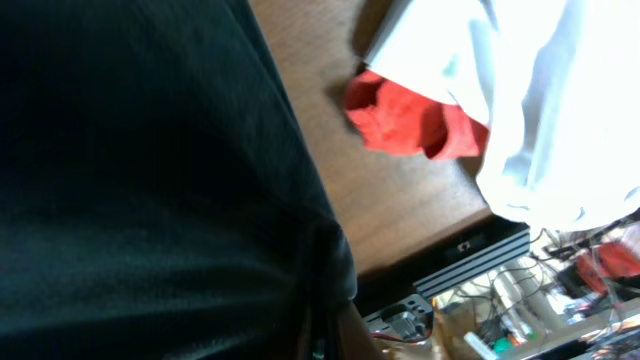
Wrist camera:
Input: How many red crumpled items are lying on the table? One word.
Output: One
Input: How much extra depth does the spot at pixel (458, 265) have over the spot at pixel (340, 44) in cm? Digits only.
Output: 14.4
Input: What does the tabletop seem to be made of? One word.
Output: Wood
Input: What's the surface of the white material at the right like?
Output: Soft folds and creases
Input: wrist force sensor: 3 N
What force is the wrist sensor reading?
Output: The wrist force sensor reads 3 N.
